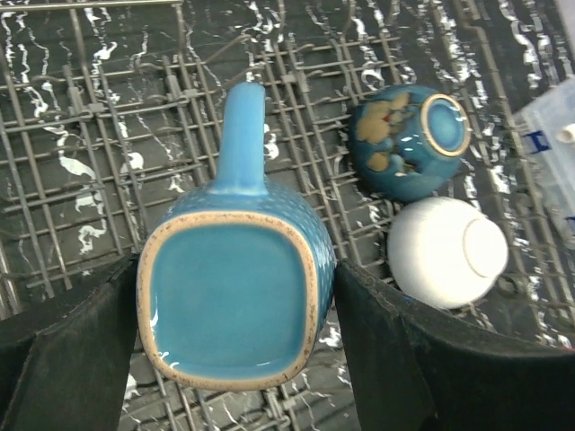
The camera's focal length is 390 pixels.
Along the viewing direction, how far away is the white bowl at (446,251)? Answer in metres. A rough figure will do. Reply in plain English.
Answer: The depth is 0.37 m.
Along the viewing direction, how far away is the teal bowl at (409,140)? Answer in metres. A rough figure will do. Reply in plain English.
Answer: The depth is 0.37 m.
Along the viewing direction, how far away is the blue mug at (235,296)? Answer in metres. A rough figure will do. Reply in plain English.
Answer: The depth is 0.10 m.
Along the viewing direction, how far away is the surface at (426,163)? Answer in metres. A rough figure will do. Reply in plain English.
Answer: The depth is 0.37 m.
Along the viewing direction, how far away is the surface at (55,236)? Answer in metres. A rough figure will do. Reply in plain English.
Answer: The depth is 0.28 m.
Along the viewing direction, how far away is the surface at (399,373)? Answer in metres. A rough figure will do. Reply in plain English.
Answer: The depth is 0.09 m.
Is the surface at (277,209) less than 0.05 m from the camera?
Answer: No.
